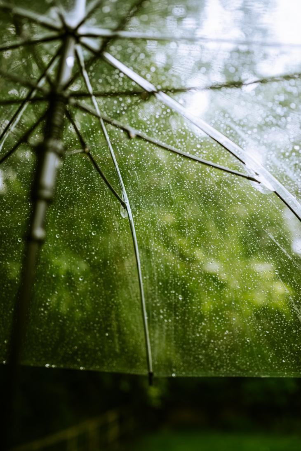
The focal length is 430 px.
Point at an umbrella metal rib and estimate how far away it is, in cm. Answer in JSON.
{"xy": [127, 207], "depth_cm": 59.2}
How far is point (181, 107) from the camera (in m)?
0.545
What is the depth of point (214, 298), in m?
0.583
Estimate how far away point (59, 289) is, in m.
0.587
